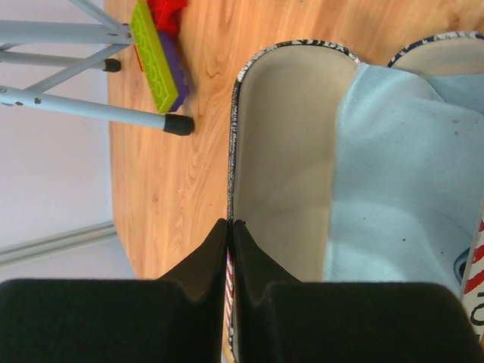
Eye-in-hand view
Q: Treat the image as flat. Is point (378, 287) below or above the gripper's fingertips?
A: Below.
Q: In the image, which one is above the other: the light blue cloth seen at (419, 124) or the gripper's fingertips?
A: The light blue cloth seen at (419, 124).
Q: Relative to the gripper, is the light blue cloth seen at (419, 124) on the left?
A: No.
